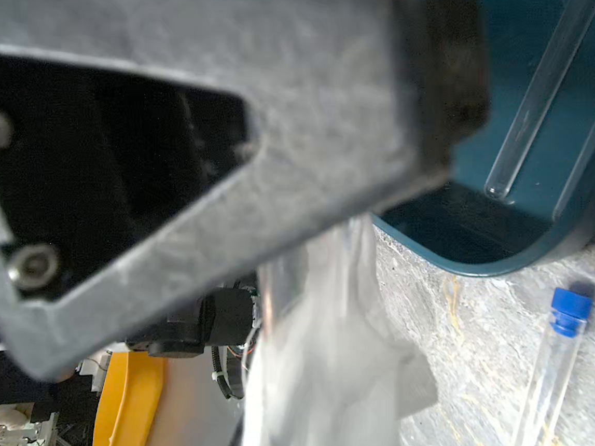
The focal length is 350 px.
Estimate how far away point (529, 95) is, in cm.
21.3
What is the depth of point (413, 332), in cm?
25.5
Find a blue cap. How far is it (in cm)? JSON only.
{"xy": [570, 305], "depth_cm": 17.0}
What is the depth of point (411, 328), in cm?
25.7
